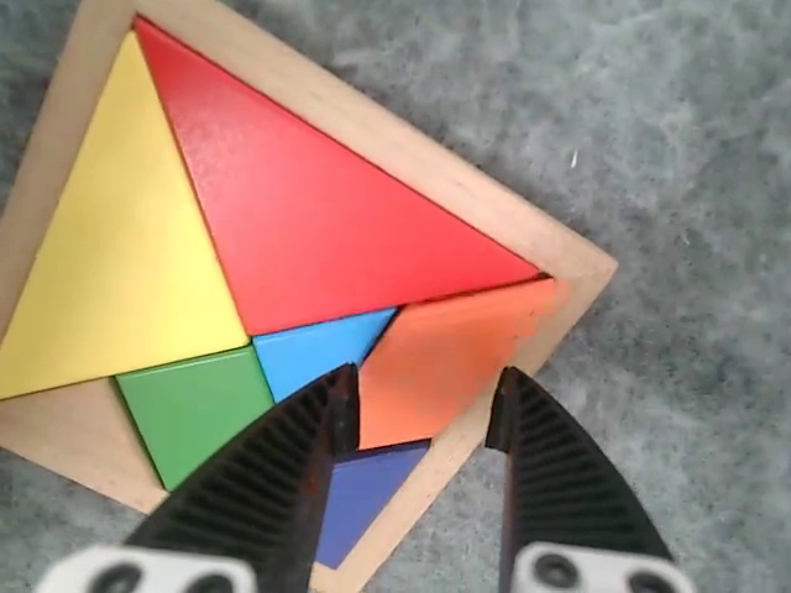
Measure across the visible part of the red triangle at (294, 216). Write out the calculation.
Physical span ≈ 4.4 cm
Edge pixels: (237, 307), (340, 144)
Span in the image = √((340 − 237)² + (307 − 144)²) = 193 px
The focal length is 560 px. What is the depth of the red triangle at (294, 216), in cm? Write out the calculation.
Depth = focal length × physical span / span in the image = 560 × 4.4 / 193 = 12.8 cm
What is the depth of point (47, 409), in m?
0.14
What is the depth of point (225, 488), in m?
0.09
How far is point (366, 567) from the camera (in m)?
0.16
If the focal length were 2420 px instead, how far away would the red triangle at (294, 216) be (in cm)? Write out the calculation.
Depth = focal length × physical span / span in the image = 2420 × 4.4 / 193 = 55.2 cm
